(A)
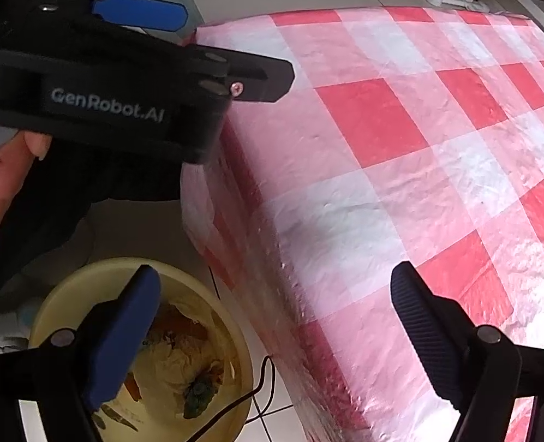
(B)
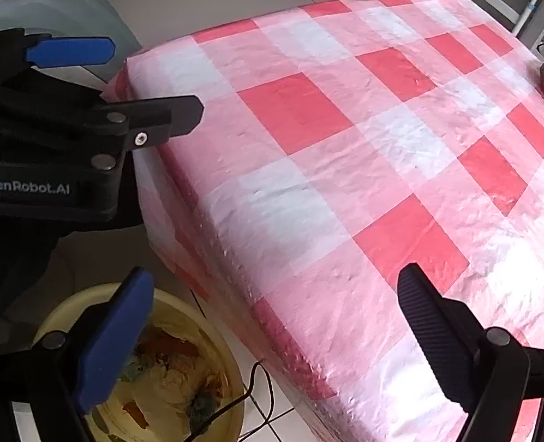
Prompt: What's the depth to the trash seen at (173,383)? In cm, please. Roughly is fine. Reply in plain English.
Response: The camera is separated from the trash seen at (173,383) by 42 cm.

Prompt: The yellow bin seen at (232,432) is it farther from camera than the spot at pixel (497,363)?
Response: yes

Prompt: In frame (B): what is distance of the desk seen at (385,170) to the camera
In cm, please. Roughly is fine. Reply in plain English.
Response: From the lens, the desk seen at (385,170) is about 19 cm away.

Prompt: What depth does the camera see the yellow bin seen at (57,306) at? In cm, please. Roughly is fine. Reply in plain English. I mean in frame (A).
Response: The yellow bin seen at (57,306) sits 28 cm from the camera.

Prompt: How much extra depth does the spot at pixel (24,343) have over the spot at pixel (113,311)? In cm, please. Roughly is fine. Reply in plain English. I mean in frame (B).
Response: Relative to the spot at pixel (113,311), the spot at pixel (24,343) is further back by 37 cm.

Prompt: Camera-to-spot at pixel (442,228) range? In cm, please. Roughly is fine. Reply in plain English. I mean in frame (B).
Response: The distance between the lens and the spot at pixel (442,228) is 18 cm.

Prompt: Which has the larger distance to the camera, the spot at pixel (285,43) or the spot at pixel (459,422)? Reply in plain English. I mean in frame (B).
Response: In terms of distance to the camera, between the spot at pixel (285,43) and the spot at pixel (459,422) the larger belongs to the spot at pixel (285,43).

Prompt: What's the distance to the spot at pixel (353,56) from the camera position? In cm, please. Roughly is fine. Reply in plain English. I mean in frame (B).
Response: Looking through the camera, the spot at pixel (353,56) is about 24 cm away.

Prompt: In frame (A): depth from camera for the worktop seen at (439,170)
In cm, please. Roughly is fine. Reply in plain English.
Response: In camera coordinates, the worktop seen at (439,170) has a depth of 18 cm.

